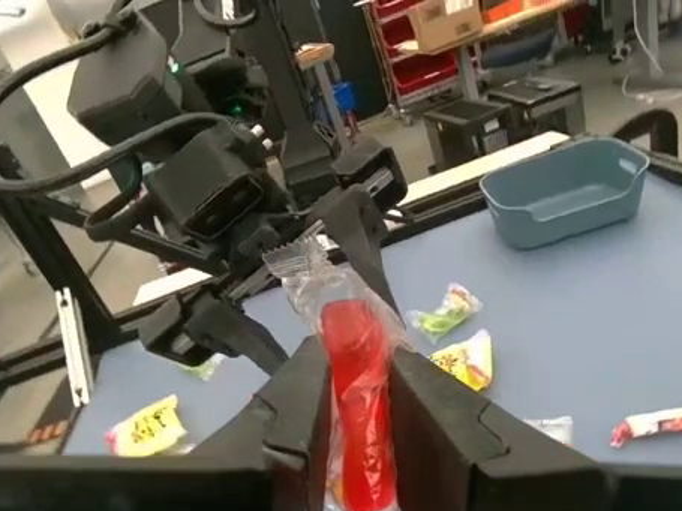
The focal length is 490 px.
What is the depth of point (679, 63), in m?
3.261
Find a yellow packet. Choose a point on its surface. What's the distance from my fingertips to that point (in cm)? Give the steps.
Where the fingertips would meet: at (360, 354), depth ≈ 10.9 cm
Yellow packet: at (149, 432), depth ≈ 45.1 cm
Forward = object depth − fingertip depth = 45.1 − 10.9 = 34.2 cm
Right of the fingertips ≈ -16.3 cm
Down from the fingertips ≈ 13.1 cm
Total distance = √(forward² + right² + down²) = √(34.2² + (-16.3)² + 13.1²) = 40.1 cm
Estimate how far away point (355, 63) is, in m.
4.238
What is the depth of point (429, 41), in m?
2.658
